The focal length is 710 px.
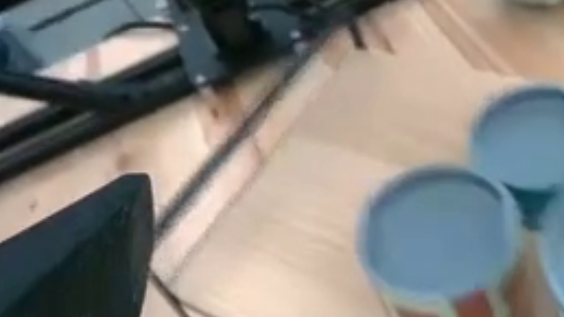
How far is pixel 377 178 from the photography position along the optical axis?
0.39m

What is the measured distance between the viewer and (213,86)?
72.7cm

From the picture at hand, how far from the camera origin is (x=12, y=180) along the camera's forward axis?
2.480 ft

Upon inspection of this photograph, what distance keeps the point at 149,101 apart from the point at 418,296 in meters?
0.52

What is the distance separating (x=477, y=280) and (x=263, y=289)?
128mm

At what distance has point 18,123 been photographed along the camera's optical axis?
0.79 metres

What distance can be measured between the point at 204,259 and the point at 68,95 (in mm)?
379

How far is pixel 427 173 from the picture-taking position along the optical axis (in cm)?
30.2

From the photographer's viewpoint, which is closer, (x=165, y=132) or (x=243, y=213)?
(x=243, y=213)

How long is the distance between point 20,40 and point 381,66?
1.60 m

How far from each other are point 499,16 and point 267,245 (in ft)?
1.31

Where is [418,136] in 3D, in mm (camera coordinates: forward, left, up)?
(395, -77, 13)

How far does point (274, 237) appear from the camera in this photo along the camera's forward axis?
0.38 meters

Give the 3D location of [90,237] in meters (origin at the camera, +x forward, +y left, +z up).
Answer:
(0.084, 0.022, -0.009)

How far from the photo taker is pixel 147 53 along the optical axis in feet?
2.71

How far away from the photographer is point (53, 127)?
2.529 feet

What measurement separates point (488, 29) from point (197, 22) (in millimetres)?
320

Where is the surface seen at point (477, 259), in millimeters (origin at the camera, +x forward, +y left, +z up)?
(274, -75, -38)

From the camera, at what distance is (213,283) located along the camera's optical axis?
0.38 metres
